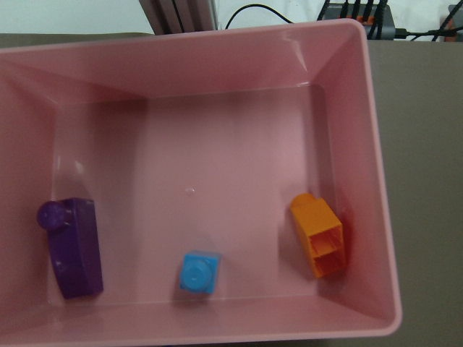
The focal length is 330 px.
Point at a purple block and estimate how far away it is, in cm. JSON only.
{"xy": [68, 220], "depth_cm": 31.0}
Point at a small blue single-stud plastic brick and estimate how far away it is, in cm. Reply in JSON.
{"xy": [198, 275], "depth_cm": 28.2}
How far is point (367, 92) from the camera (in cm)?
25.9
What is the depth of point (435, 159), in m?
0.345
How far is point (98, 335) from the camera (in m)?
0.253
